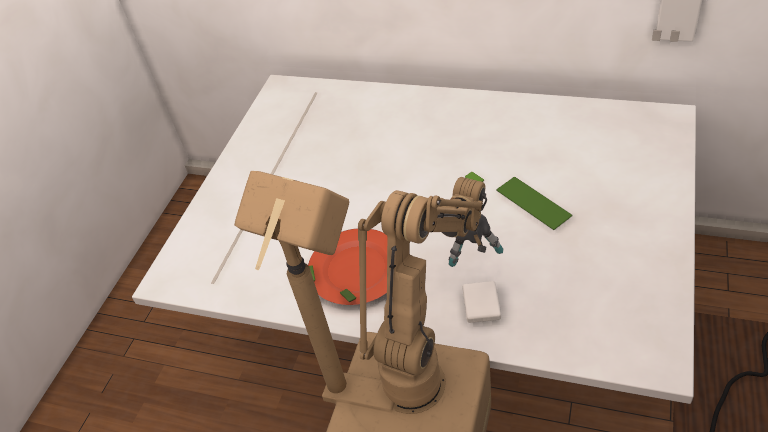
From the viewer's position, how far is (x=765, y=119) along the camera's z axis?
270.2 centimetres

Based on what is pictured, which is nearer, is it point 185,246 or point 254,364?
point 185,246

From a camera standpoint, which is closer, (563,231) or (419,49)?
(563,231)

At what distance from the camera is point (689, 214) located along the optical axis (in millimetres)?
2281

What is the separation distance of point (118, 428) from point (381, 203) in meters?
1.881

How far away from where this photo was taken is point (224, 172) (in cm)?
270.2

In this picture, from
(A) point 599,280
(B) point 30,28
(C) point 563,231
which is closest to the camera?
(A) point 599,280

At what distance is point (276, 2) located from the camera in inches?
115.65

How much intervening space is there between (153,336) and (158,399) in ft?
1.061

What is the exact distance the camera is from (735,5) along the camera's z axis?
2418mm

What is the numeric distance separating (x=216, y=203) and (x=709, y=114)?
1878 millimetres

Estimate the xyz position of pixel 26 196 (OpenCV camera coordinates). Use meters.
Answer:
(-1.380, -0.075, 2.792)

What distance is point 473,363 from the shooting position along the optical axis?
1.895 meters

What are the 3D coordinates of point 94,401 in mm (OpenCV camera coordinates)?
(-1186, 760, 2963)

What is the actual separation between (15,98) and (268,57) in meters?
1.021

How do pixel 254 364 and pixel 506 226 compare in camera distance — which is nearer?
pixel 506 226

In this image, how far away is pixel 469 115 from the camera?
274.6 cm

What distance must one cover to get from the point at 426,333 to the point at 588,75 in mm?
1514

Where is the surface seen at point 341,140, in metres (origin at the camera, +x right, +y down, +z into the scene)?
(-0.161, -0.286, 2.741)

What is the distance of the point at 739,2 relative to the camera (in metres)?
2.406

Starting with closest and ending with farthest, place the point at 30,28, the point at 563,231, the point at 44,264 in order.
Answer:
the point at 563,231 → the point at 30,28 → the point at 44,264

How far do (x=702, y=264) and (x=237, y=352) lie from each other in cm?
198.9

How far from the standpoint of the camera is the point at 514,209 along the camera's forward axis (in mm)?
2390
